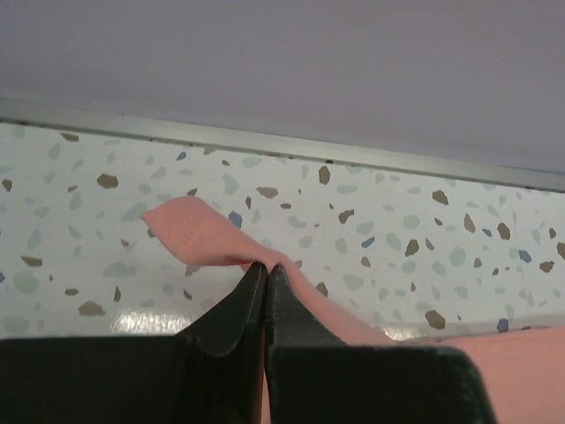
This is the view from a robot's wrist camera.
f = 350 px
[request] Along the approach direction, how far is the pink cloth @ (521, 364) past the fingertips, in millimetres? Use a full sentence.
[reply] To be level with the pink cloth @ (521, 364), the gripper must still advance 21 mm.
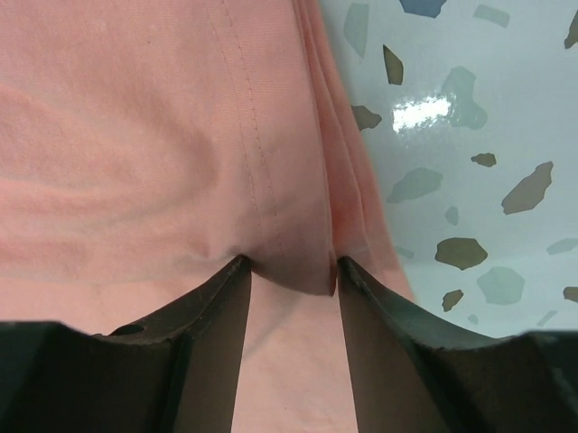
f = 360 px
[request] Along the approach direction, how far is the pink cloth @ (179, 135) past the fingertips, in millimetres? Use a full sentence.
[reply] To be level with the pink cloth @ (179, 135), the gripper must still advance 23 mm.
